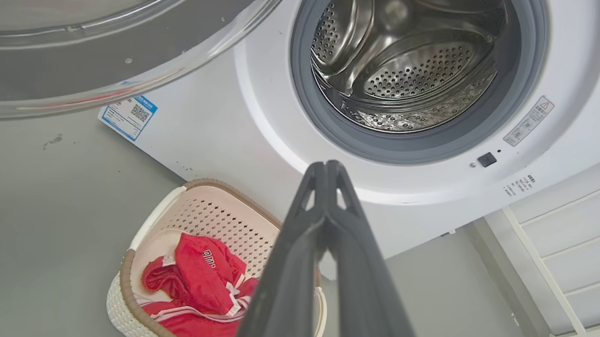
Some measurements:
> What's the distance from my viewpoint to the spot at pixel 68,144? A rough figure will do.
The camera is 56 centimeters from the spot at pixel 68,144.
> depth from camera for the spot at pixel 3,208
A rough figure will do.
Its depth is about 46 centimeters.
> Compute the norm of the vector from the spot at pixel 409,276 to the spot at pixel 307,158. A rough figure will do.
About 72 centimeters apart.
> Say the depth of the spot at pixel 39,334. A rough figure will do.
That's 42 centimeters.
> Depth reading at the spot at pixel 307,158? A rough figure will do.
Maybe 55 centimeters.
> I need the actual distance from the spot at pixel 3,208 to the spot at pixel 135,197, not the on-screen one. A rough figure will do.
Around 18 centimeters, point to point.
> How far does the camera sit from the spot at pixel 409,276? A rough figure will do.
The spot at pixel 409,276 sits about 103 centimeters away.
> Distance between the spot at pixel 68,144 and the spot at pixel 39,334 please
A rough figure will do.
Close to 30 centimeters.
